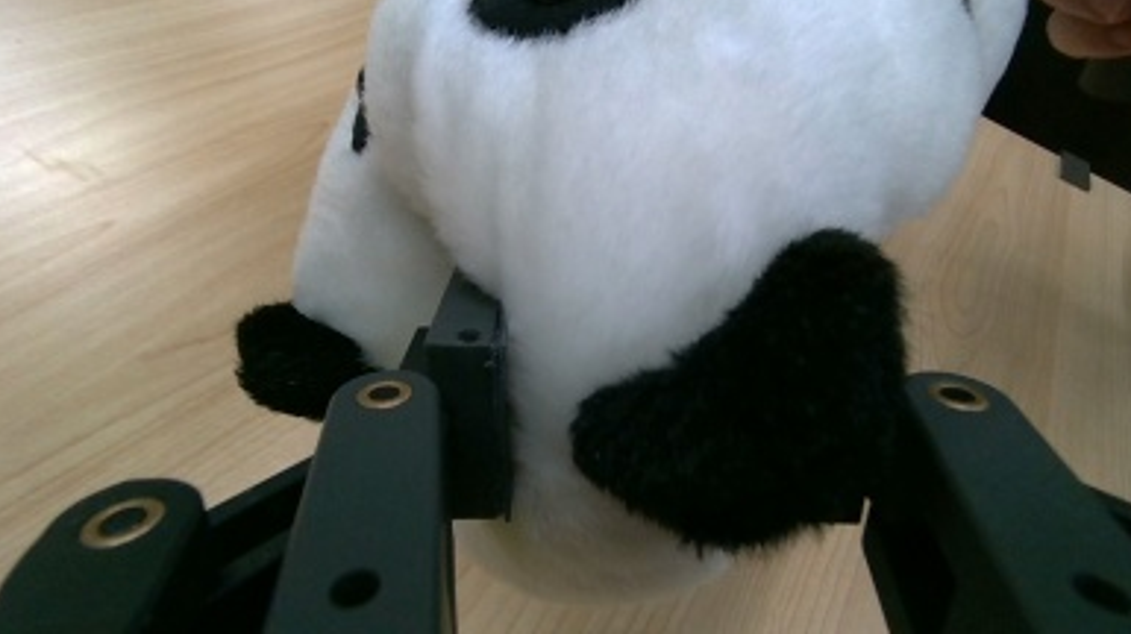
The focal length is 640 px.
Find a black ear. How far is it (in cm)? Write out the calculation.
Pixel: (301, 359)
Endpoints: (254, 397), (324, 327)
Apparent size = √((324 − 254)² + (397 − 327)²) = 99 px
Actual size ≈ 1.7 cm
Distance from the camera = focal length × actual size ÷ apparent size = 640 × 1.7 ÷ 99 = 11.0 cm
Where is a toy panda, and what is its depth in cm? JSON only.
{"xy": [662, 113], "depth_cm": 8.5}
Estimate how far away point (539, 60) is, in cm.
9.1
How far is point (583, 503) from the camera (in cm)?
9.1
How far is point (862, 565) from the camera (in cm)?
20.9
